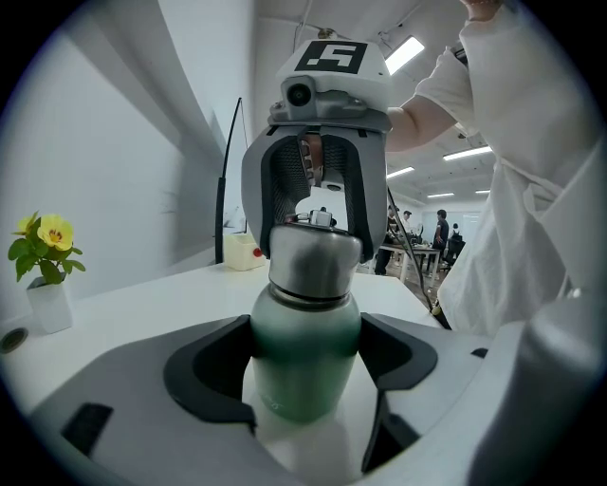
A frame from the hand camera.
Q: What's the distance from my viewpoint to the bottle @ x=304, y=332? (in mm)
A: That's 72 mm.
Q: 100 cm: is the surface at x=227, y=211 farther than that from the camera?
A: no
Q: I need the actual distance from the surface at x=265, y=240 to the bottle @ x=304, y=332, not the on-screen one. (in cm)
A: Around 6.1 cm.
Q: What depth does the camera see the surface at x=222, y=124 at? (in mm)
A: About 911 mm from the camera.
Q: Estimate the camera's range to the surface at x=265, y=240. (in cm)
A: Roughly 9.0 cm.
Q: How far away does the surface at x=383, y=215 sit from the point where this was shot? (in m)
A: About 0.079 m from the camera.
